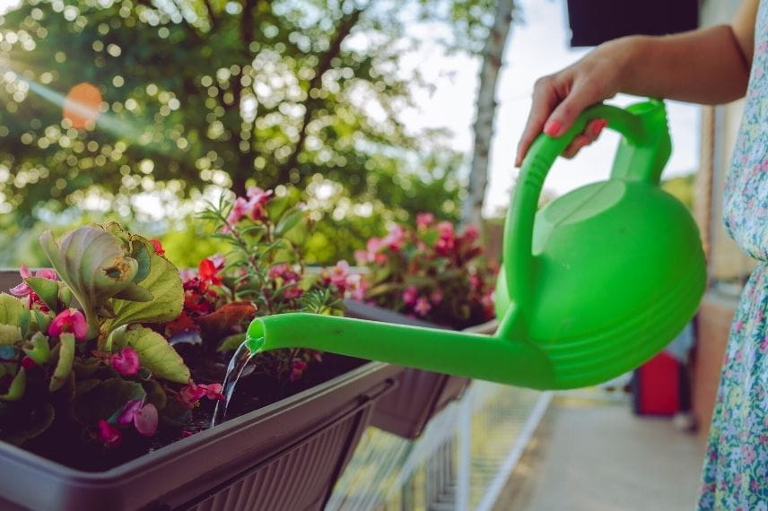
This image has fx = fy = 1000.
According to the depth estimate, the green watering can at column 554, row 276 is thirty-six inches from the camera.
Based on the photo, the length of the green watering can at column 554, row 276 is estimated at sixteen inches.
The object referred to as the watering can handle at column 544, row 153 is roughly ten inches long.
